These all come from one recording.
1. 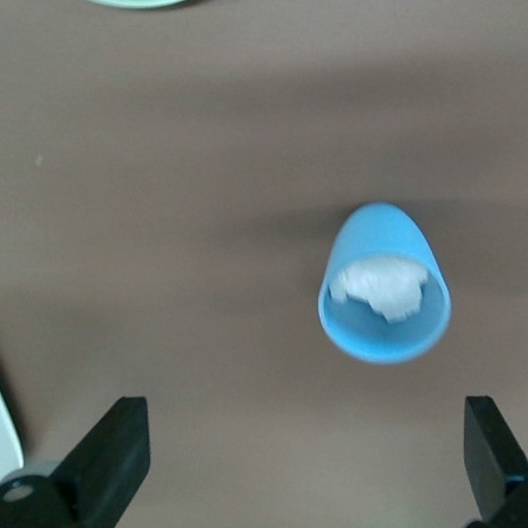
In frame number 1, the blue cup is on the right.
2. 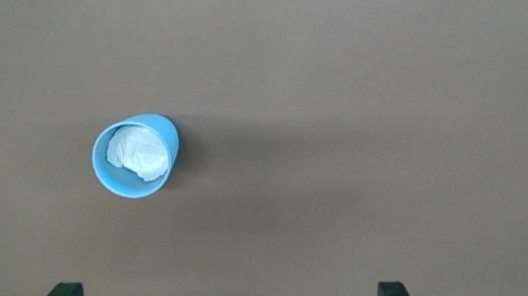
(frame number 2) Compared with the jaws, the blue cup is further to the left in the image.
